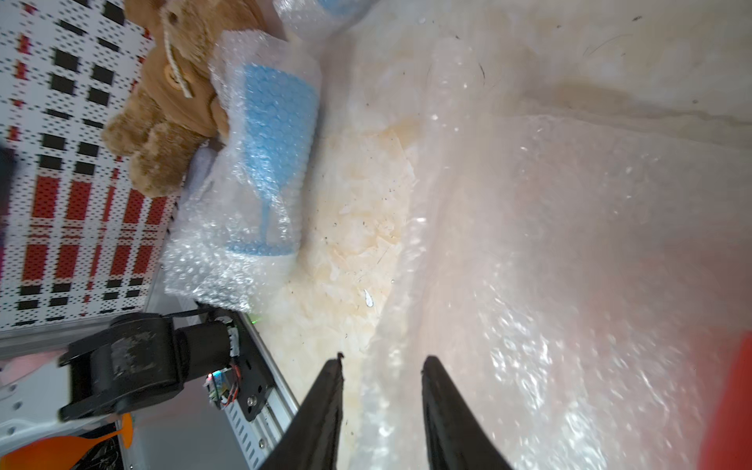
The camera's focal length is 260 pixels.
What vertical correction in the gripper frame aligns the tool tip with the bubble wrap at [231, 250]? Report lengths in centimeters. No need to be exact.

4 down

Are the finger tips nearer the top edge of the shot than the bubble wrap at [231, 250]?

no

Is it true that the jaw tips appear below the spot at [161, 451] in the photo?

no

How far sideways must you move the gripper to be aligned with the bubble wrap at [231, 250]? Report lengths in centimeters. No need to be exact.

14 to the left

